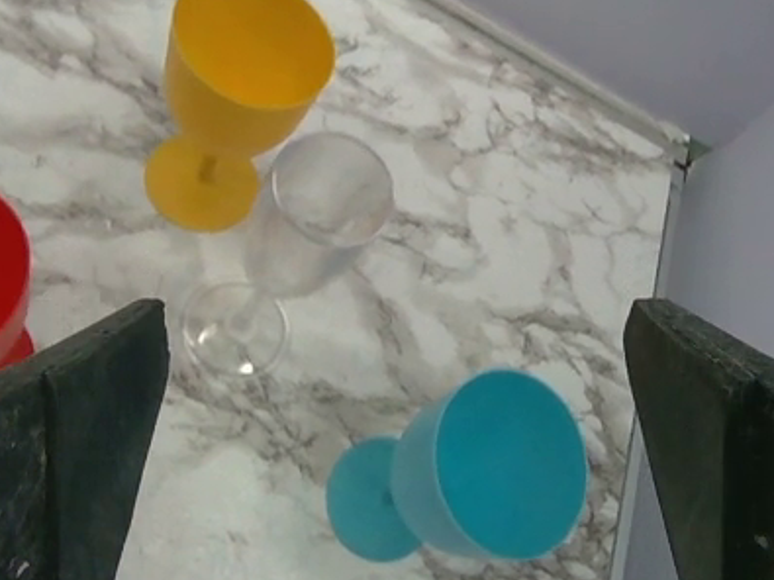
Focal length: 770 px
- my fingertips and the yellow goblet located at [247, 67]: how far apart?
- Approximately 0.321 metres
